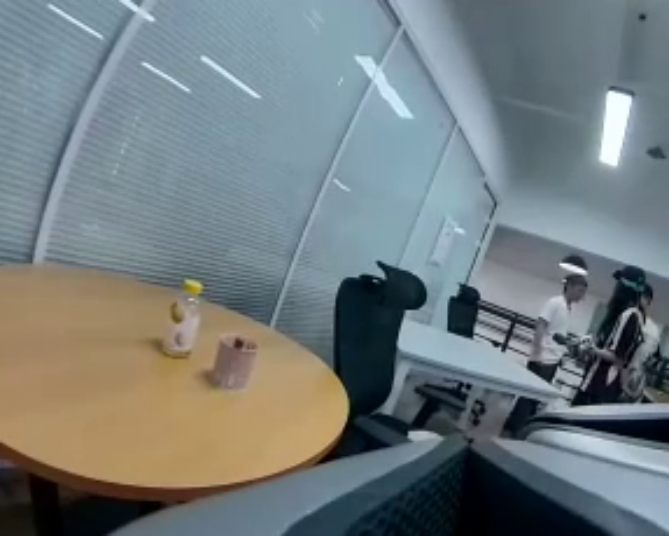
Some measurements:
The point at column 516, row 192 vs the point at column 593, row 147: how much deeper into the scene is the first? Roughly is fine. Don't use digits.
seventy-nine centimetres
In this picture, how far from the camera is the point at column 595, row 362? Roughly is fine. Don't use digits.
one hundred eighty-two centimetres
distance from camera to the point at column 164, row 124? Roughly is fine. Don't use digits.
one hundred twenty-four centimetres
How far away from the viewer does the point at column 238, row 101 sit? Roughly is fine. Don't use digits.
one hundred forty centimetres
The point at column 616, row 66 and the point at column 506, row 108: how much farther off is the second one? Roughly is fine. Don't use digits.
one hundred nine centimetres
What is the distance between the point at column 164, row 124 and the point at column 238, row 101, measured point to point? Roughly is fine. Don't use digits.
thirty-one centimetres
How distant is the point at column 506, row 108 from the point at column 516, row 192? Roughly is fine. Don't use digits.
one hundred twenty-two centimetres
